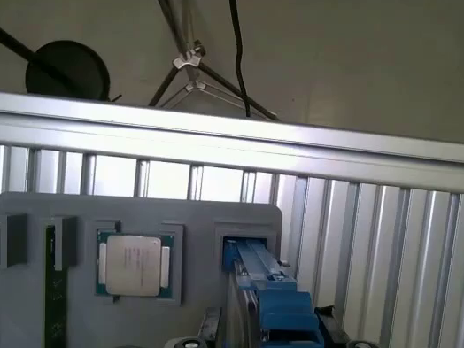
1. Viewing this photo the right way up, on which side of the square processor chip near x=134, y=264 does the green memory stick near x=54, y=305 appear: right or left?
left
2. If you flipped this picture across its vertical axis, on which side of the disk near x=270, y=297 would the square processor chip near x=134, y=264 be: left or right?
right
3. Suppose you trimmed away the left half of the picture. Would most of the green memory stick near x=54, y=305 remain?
no
